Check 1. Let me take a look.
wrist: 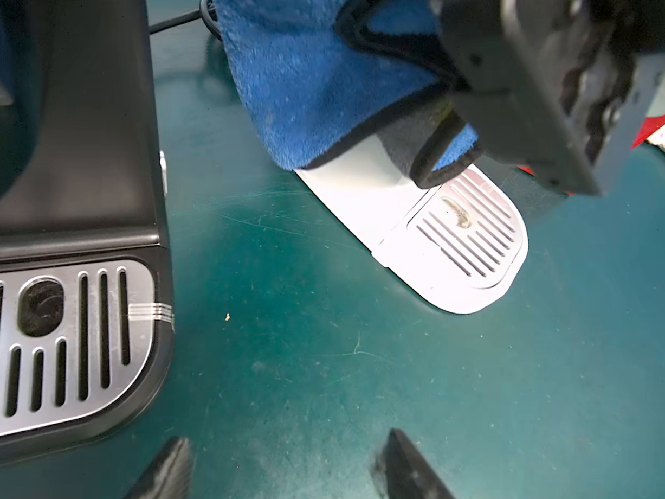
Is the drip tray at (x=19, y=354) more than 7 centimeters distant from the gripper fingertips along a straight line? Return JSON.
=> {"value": true}
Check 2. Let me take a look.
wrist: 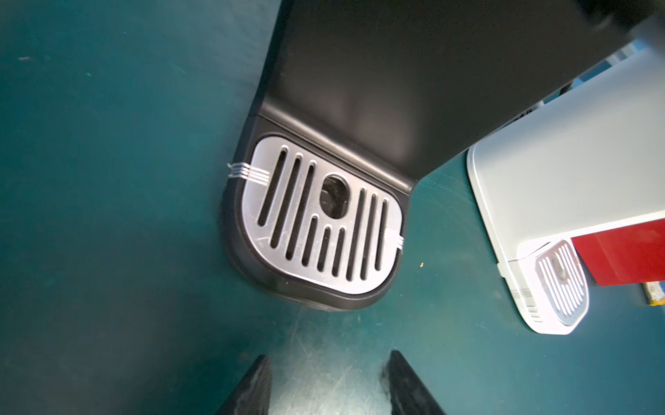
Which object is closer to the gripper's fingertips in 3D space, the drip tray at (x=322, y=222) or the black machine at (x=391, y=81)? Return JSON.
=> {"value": "drip tray"}
